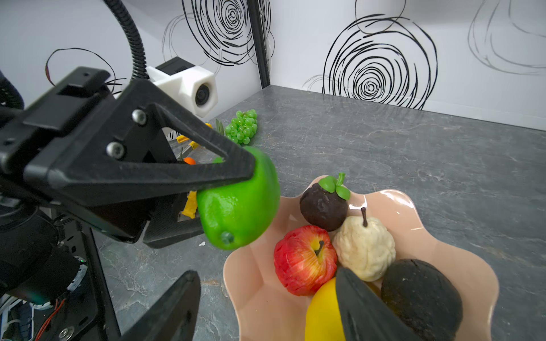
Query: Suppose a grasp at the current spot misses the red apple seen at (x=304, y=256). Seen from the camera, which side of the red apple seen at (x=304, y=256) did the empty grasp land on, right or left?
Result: left
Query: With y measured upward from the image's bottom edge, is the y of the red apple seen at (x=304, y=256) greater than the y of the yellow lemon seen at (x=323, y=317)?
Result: yes
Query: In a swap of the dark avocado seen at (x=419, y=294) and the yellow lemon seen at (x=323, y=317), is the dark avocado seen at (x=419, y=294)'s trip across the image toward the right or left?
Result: left
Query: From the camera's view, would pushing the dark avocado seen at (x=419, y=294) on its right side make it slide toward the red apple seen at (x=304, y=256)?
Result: yes
